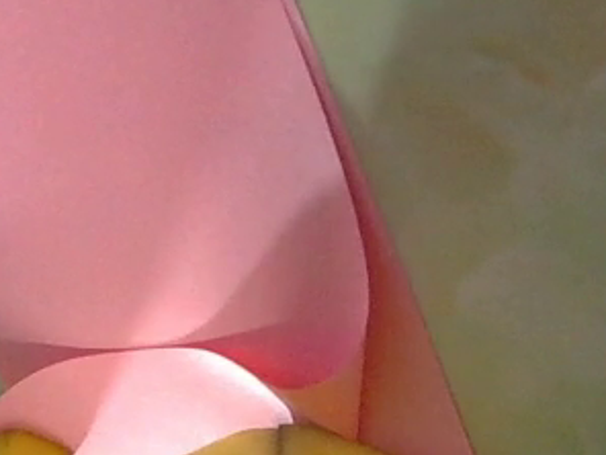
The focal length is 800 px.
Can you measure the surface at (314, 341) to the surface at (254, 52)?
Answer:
about 3.2 cm
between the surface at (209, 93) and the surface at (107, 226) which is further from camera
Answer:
the surface at (107, 226)
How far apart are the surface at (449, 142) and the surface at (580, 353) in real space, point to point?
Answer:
about 2.0 cm
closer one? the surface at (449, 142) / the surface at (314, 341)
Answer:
the surface at (449, 142)
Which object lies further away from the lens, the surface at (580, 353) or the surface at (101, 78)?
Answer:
the surface at (101, 78)
